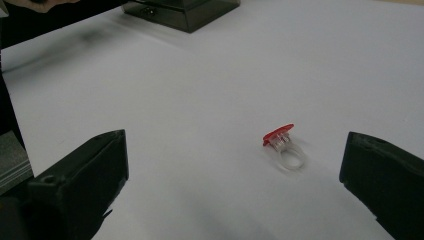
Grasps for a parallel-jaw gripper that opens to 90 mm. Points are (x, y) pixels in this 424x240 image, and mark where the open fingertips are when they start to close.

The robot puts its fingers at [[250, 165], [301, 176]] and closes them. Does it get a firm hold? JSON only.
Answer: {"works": false, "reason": "misses"}

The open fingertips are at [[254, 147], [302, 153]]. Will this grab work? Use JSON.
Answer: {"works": false, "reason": "slips"}

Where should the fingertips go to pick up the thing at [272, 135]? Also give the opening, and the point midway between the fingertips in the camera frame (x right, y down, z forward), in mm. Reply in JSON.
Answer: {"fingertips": [[272, 127], [284, 152]], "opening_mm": 26, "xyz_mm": [55, 16, 178]}

